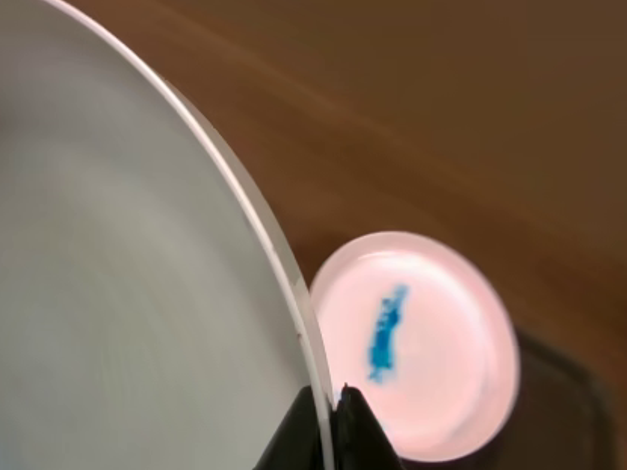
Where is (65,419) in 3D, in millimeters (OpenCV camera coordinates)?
(-67, 50, 134)

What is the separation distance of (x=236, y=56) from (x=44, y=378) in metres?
0.49

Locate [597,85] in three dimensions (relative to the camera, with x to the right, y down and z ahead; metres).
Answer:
(0.277, -0.146, 0.464)

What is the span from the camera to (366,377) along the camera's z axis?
38.3 cm

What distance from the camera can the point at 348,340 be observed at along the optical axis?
39.1 centimetres

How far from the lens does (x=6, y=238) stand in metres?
0.13

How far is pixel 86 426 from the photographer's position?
0.13m

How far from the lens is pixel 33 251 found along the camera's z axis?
0.426ft

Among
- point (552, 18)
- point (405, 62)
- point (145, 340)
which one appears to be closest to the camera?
point (145, 340)

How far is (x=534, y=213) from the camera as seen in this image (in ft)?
1.93

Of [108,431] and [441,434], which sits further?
[441,434]

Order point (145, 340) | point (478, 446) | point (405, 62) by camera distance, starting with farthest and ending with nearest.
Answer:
1. point (405, 62)
2. point (478, 446)
3. point (145, 340)

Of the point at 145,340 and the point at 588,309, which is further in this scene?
the point at 588,309

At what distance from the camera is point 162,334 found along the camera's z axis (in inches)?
4.68

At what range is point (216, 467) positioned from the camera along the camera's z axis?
11.6 centimetres

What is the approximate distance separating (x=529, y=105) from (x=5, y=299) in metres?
0.50

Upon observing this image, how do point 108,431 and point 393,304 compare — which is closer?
point 108,431

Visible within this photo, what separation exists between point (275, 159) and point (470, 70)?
22.2 cm

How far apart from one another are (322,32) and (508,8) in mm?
191

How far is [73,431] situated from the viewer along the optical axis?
0.13m

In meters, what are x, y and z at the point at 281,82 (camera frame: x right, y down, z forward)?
(-0.036, -0.176, 0.563)

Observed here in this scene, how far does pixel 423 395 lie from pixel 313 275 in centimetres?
13.3

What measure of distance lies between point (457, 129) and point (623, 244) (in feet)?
0.83
